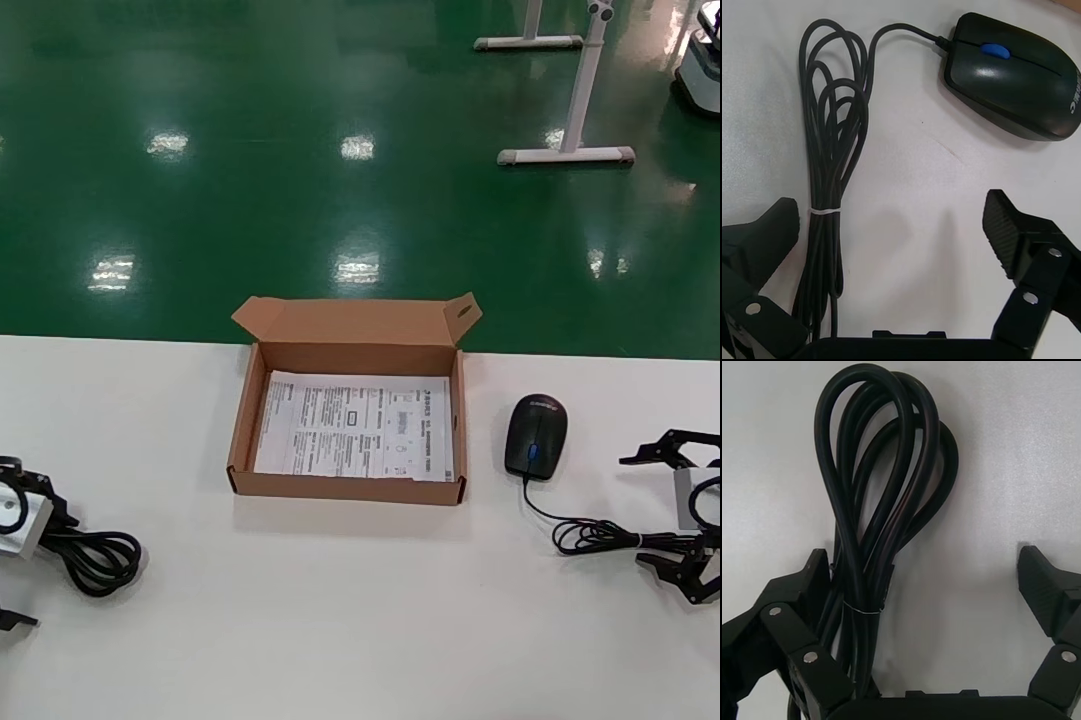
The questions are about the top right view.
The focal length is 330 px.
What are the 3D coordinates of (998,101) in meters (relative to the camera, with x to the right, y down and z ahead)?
(0.064, -0.051, 0.223)

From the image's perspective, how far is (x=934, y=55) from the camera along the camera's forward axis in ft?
0.73

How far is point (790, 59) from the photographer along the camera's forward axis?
18.3cm

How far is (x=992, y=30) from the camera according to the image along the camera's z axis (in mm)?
220

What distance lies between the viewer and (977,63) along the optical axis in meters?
0.22

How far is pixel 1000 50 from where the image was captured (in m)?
0.22

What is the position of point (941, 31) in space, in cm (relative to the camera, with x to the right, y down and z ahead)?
(2.7, -10.1, 22.6)

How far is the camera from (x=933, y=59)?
0.22 m

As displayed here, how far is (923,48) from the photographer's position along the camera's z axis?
0.719ft

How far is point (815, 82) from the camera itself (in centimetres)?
18.5

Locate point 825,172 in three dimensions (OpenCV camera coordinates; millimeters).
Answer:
(-40, -4, 167)

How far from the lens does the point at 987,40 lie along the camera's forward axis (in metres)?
0.22
